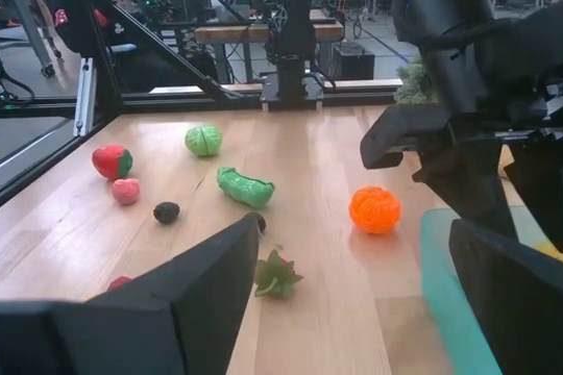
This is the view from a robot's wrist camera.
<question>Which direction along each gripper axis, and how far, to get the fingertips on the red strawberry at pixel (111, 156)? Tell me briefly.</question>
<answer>You'd move 11.2 inches left, 2.5 inches down and 12.7 inches forward.</answer>
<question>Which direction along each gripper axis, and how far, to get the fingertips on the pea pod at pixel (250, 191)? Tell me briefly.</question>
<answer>Go 3.6 inches left, 3.3 inches down and 10.1 inches forward.</answer>
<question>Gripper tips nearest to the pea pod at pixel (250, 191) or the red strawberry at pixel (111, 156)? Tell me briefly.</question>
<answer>It would be the pea pod.</answer>
